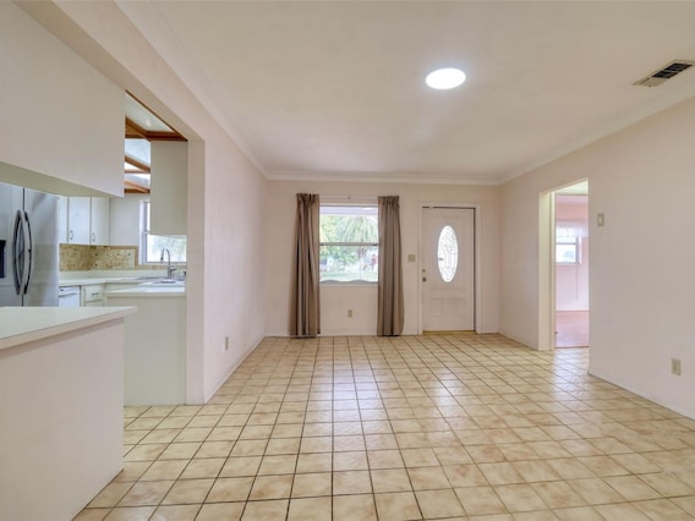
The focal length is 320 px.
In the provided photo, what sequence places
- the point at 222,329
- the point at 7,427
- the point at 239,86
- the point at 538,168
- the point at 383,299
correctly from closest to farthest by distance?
the point at 7,427 → the point at 239,86 → the point at 222,329 → the point at 538,168 → the point at 383,299

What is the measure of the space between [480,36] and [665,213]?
2.04 metres

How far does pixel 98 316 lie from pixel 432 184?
442 cm

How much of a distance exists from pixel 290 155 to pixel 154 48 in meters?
2.18

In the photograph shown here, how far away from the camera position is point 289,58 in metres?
2.04

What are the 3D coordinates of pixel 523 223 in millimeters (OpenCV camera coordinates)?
(2405, -509, 4310)

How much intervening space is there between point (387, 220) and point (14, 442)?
4228mm

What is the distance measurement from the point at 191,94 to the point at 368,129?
4.98 ft

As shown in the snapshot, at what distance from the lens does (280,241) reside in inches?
192

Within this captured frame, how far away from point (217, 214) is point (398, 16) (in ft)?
6.63

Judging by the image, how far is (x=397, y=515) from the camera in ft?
4.72

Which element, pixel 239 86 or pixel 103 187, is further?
pixel 239 86

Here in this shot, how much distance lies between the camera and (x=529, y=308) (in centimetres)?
419

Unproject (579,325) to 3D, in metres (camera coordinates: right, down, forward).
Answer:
(4.07, 1.14, 5.48)

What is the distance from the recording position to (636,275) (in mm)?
2639

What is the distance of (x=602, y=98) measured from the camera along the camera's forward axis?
7.88 ft

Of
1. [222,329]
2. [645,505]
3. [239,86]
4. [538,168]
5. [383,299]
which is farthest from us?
[383,299]

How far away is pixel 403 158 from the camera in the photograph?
401 cm

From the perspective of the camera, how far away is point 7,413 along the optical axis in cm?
117

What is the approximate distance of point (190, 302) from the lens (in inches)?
101

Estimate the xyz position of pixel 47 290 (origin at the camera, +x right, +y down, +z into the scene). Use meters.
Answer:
(-3.02, 0.30, 3.43)

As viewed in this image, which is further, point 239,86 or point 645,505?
point 239,86

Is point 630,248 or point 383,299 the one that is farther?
point 383,299
